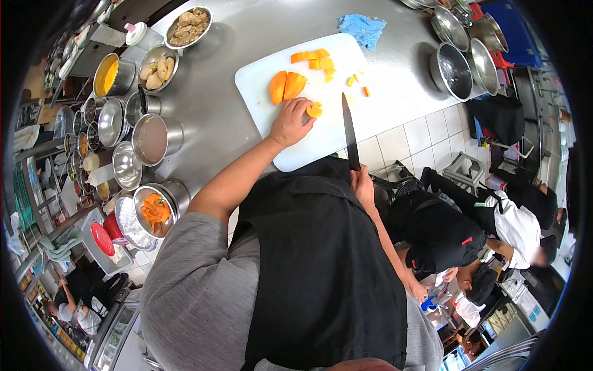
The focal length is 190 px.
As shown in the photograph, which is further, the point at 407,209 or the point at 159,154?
the point at 407,209

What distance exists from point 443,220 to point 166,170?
114.8cm

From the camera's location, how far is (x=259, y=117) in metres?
0.491

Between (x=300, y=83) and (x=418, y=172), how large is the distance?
1378 millimetres

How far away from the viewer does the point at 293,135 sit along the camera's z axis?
46.9cm

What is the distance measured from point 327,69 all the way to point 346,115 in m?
0.152

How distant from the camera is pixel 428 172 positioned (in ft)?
4.255

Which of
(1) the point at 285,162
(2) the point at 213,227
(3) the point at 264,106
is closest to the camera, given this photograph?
(2) the point at 213,227

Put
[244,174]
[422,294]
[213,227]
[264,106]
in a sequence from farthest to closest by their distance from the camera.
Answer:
[422,294] → [264,106] → [244,174] → [213,227]

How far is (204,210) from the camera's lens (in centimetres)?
32.1

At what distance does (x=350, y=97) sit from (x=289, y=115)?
201 mm

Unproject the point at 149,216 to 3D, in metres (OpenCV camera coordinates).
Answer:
(-0.432, 0.083, 0.453)

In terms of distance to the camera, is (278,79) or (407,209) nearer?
(278,79)

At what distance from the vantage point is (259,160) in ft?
1.445

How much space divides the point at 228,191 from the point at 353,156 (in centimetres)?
36.0

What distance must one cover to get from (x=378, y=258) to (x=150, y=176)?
72.0 centimetres

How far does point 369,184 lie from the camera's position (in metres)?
0.525

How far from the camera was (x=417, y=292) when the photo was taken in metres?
0.723

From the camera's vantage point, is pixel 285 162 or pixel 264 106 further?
pixel 285 162

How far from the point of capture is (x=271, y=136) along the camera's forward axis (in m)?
0.467

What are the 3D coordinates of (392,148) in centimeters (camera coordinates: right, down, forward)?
(78.4, -31.9, 130.6)

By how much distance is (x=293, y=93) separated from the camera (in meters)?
0.462

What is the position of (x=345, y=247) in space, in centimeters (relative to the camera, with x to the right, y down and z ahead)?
(8.1, 8.7, 26.7)
